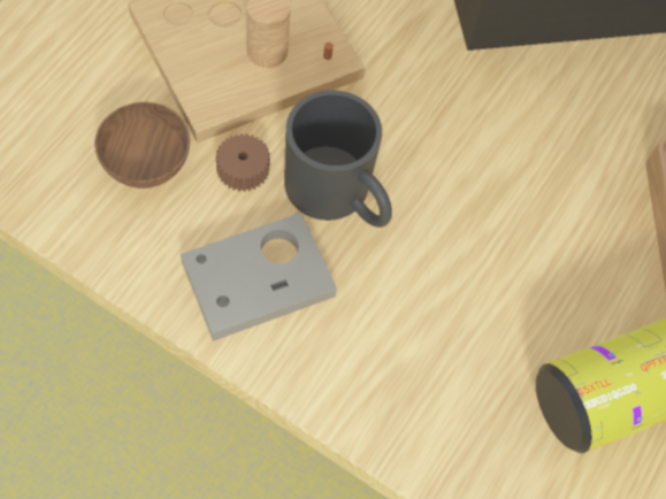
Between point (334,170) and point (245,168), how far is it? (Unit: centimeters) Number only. 10
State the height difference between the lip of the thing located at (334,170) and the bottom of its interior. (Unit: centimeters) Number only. 7
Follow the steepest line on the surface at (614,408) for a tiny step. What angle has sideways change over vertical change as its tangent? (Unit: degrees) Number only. 59
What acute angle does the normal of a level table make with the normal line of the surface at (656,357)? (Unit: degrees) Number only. 8
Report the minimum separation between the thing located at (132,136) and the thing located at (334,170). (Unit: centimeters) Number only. 8
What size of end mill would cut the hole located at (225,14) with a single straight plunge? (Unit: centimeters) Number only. 3
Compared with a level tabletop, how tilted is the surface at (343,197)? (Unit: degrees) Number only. 89
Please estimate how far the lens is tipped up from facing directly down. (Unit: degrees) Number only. 27
